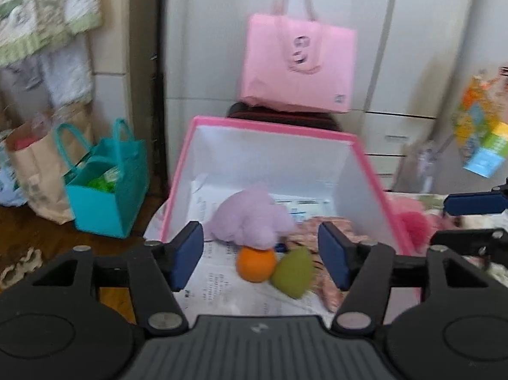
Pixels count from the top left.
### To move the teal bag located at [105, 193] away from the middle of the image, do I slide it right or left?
Left

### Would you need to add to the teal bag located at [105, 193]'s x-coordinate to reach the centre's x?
Yes

